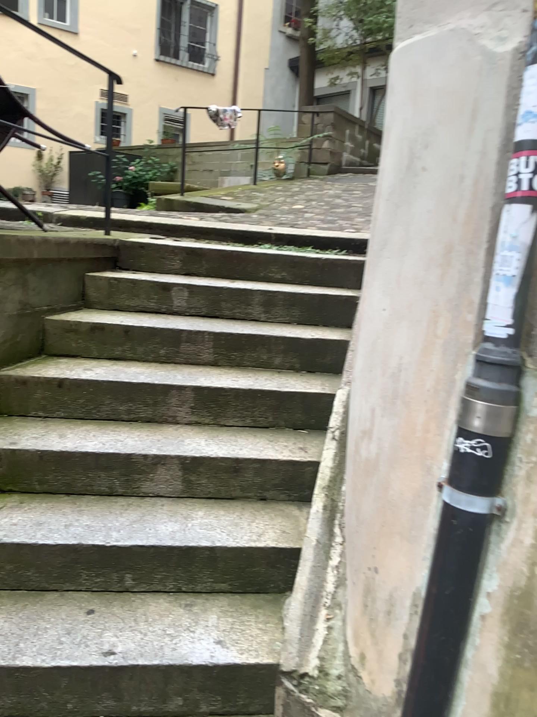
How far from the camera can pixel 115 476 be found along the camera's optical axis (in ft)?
7.32

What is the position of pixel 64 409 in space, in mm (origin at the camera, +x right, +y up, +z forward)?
(-859, -246, 2510)

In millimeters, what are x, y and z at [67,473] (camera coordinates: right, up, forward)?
(-746, -457, 2211)

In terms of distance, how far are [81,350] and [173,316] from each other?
0.49m

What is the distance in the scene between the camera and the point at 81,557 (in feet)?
6.36

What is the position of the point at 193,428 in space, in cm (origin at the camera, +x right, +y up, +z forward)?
(-31, -33, 249)

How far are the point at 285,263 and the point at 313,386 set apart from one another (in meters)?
1.12

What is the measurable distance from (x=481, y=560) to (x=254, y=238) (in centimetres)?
281

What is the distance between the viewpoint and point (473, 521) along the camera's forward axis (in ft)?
4.27

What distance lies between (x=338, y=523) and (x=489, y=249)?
1018 millimetres

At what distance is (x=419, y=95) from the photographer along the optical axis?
5.10 ft

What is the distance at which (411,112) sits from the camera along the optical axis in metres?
1.58

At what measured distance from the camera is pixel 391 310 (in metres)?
1.61

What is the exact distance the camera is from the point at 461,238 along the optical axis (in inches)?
54.7

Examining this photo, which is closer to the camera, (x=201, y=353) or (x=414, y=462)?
(x=414, y=462)

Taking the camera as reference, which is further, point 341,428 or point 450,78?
point 341,428

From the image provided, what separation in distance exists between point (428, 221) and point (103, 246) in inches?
85.0

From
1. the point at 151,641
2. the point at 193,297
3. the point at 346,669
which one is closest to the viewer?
the point at 346,669

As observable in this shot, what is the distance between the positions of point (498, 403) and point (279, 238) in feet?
8.98

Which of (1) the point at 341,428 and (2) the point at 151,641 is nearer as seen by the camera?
(2) the point at 151,641

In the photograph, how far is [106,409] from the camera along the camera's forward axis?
253 cm

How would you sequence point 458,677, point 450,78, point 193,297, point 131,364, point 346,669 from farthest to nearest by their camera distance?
point 193,297 → point 131,364 → point 346,669 → point 450,78 → point 458,677

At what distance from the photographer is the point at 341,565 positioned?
1728 millimetres
